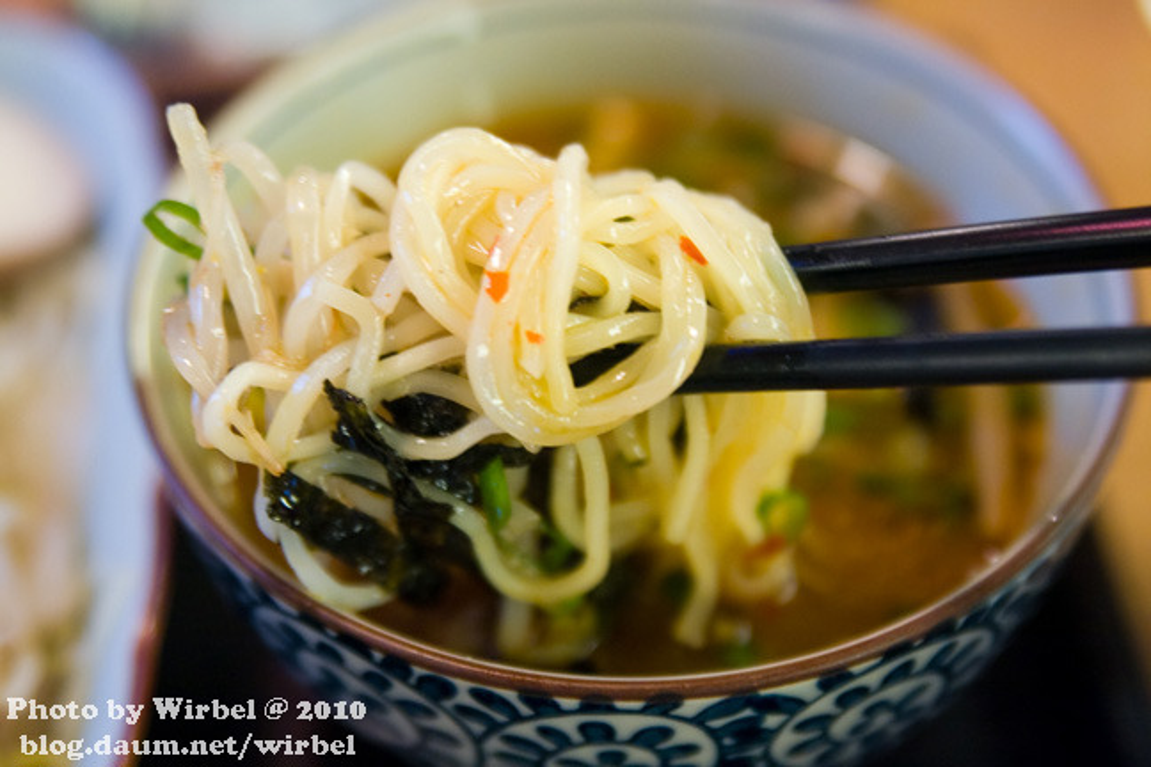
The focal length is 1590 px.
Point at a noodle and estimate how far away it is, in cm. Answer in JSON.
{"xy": [501, 361], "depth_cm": 20.5}
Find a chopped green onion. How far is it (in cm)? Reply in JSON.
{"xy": [496, 494], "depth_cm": 22.0}
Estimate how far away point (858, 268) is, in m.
0.220
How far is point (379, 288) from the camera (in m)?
0.213
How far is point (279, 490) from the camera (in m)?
0.219
